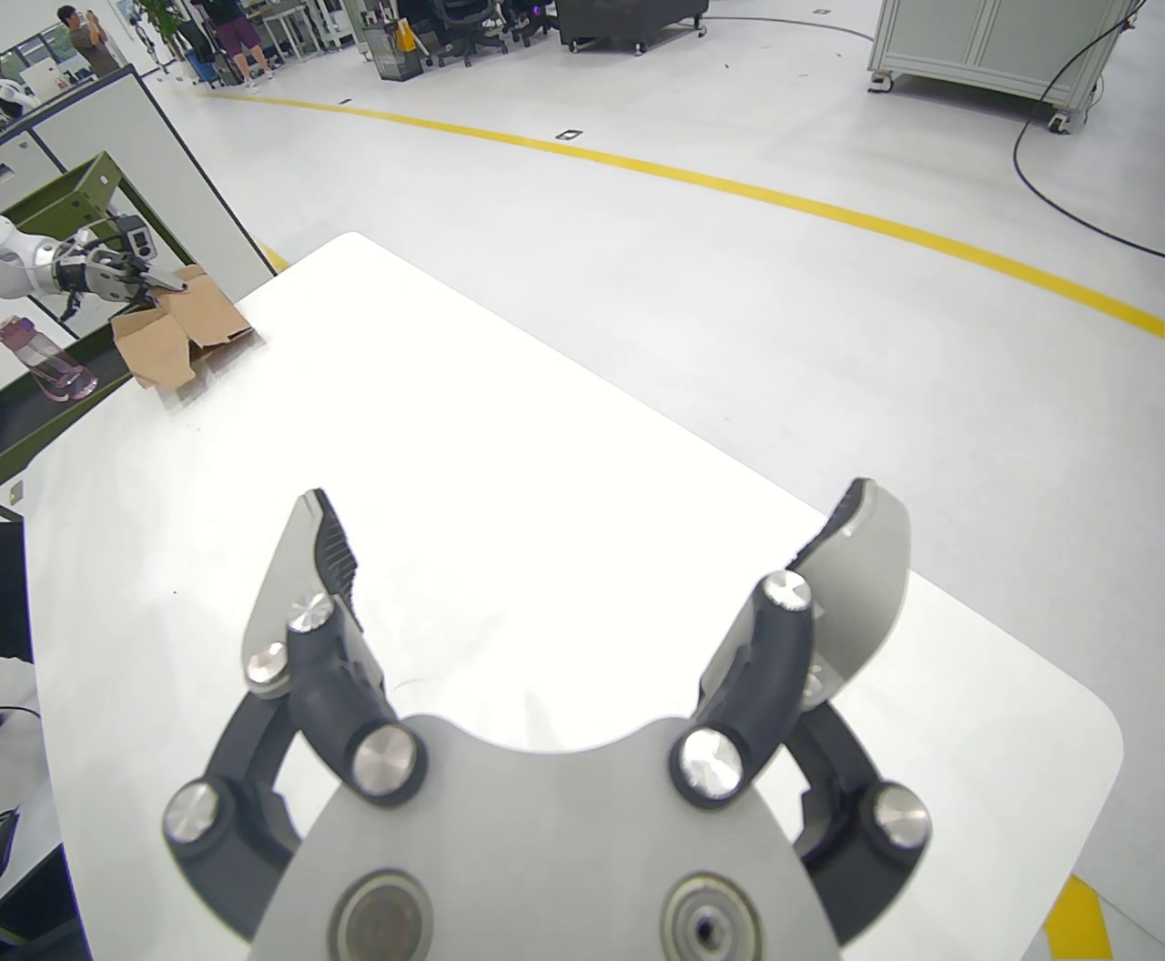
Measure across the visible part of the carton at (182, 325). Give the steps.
Actual size ≈ 14.8 cm
Endpoints: (128, 366), (225, 295)
Size in the image = √((225 - 128)² + (366 - 295)²) = 120 px
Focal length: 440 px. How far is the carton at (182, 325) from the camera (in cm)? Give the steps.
Distance = focal length × actual size / size in the image = 440 × 14.8 / 120 = 54.3 cm
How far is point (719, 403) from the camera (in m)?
1.152
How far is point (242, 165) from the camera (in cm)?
266.3
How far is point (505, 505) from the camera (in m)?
0.371
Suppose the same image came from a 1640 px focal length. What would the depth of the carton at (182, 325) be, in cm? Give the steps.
Distance = focal length × actual size / size in the image = 1640 × 14.8 / 120 = 202.3 cm
